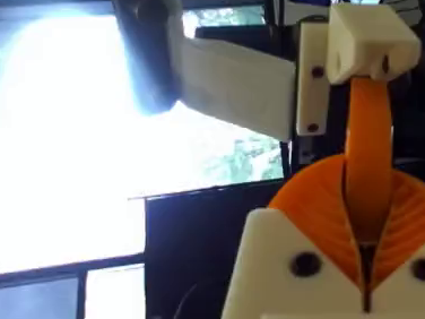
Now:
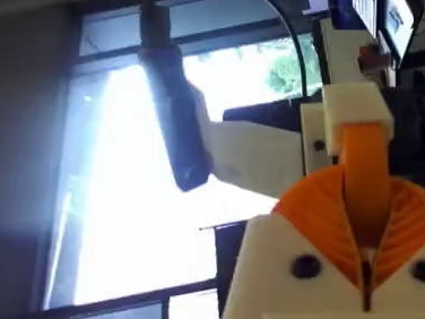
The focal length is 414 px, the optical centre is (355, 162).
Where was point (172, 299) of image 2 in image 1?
[90, 273]
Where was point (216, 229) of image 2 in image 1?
[147, 199]
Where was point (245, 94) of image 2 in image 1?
hidden
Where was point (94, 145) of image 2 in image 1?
[5, 100]
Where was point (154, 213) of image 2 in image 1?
[75, 180]
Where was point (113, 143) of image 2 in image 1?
[29, 100]
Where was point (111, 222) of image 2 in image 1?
[22, 187]
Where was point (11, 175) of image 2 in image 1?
out of view
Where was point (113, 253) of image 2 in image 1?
[23, 222]
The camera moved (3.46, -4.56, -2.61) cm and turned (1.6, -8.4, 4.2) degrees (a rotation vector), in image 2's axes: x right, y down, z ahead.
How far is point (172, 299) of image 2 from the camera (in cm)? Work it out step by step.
Same point in image 1: (90, 273)
Lens distortion: small
Without the rotation = (90, 273) rotated by (-1.6, 8.4, -4.2) degrees = (175, 292)
Shift in y = 292 − 299 = -7 px, too small to triangulate
Depth by eye ≈ 232.5 cm
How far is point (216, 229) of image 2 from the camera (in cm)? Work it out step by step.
Same point in image 1: (147, 199)
Lens distortion: small
Without the rotation = (147, 199) rotated by (-1.6, 8.4, -4.2) degrees = (221, 220)
Shift in y = 220 − 229 = -9 px, too small to triangulate
Depth by eye ≈ 216.3 cm
